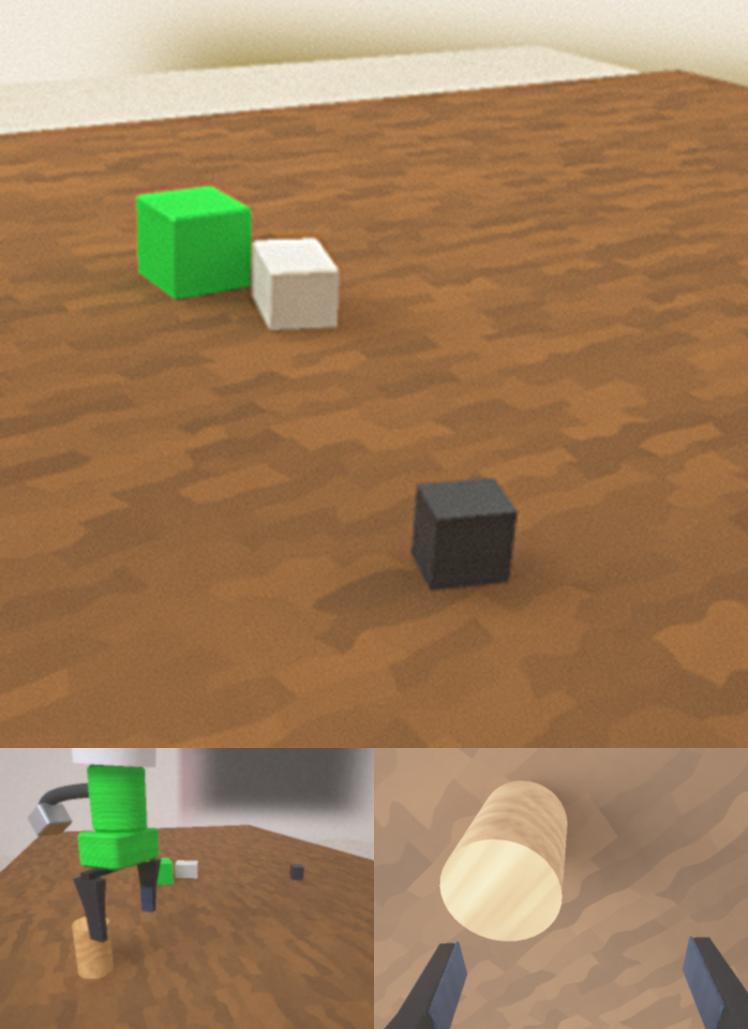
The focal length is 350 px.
Q1. What's the distance to the cylinder at [509, 865] from the camera position?
A: 9 centimeters B: 19 centimeters C: 13 centimeters D: 27 centimeters
A1. A: 9 centimeters

Q2. What's the distance to the surface at [416, 909] from the camera position?
A: 25 centimeters B: 7 centimeters C: 17 centimeters D: 11 centimeters
A2. C: 17 centimeters

Q3. What's the distance to the surface at [601, 944] from the camera position?
A: 11 centimeters B: 18 centimeters
A3. B: 18 centimeters

